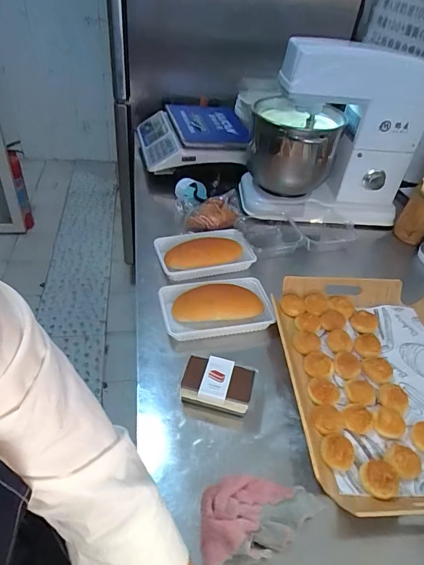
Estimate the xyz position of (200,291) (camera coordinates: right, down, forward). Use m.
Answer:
(-0.023, 0.018, 0.743)

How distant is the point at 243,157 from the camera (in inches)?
42.80

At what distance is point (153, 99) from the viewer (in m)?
1.26

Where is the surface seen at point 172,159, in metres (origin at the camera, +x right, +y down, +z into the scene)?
(-0.110, -0.343, 1.081)

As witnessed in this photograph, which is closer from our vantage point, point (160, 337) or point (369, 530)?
point (369, 530)

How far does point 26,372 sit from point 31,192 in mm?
2334

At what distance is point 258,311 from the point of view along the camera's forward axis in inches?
29.11

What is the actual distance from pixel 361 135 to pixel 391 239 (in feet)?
0.93

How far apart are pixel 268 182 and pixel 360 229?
276mm

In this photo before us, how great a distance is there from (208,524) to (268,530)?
7.7 centimetres

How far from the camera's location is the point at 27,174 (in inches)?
92.80

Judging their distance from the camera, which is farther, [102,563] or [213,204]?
[213,204]

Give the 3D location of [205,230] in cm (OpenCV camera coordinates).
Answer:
(-1.6, -12.5, 92.6)

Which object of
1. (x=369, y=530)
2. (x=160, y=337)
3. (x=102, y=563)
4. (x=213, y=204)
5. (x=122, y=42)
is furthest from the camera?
(x=122, y=42)

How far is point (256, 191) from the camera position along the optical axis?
1029 millimetres

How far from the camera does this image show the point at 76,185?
92.36 inches

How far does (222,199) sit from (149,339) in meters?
0.43

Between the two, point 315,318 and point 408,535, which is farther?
point 315,318

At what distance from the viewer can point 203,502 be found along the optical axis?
47.6 cm

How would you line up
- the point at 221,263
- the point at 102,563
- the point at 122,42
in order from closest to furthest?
the point at 102,563
the point at 221,263
the point at 122,42

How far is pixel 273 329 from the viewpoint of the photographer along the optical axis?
720 millimetres

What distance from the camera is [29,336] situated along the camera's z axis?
26.0cm

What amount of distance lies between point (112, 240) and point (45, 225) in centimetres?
39.3
